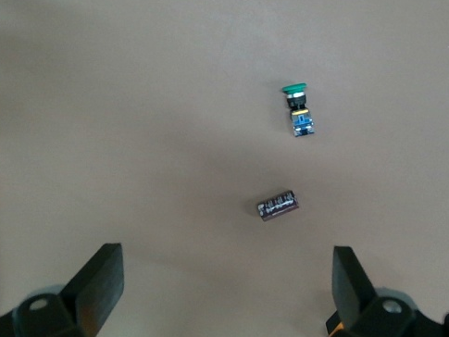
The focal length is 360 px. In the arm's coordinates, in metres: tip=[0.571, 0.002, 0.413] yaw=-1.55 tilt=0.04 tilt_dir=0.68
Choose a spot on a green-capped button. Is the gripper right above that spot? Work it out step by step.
Green-capped button: at (294, 95)
Going straight down, the gripper lands at: (252, 140)
Error right in the picture ≈ 0.065 m
Error up in the picture ≈ 0.071 m
Picture right, in the arm's axes = (cos(yaw), sin(yaw)) = (cos(-1.55), sin(-1.55)) = (0.021, -1.000)
Picture up, in the arm's axes = (-sin(yaw), cos(yaw)) = (1.000, 0.021)
Move = error right · picture right + error up · picture up = 0.065 · (0.021, -1.000) + 0.071 · (1.000, 0.021) = (0.072, -0.064) m
Goal = tip + move = (0.571, 0.002) + (0.072, -0.064) = (0.643, -0.062) m
Distance to move = √(0.072² + (-0.064)²) = 0.096 m
Lined up (within 0.02 m)? 0.096 ≥ 0.02, so no
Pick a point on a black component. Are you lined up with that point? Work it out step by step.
Black component: at (277, 205)
Going straight down, the gripper lands at: (252, 140)
Error right in the picture ≈ 0.038 m
Error up in the picture ≈ -0.101 m
Picture right, in the arm's axes = (cos(yaw), sin(yaw)) = (cos(-1.55), sin(-1.55)) = (0.021, -1.000)
Picture up, in the arm's axes = (-sin(yaw), cos(yaw)) = (1.000, 0.021)
Move = error right · picture right + error up · picture up = 0.038 · (0.021, -1.000) + (-0.101) · (1.000, 0.021) = (-0.100, -0.040) m
Goal = tip + move = (0.571, 0.002) + (-0.100, -0.040) = (0.471, -0.038) m
Distance to move = √((-0.100)² + (-0.040)²) = 0.108 m
Lined up (within 0.02 m)? 0.108 ≥ 0.02, so no
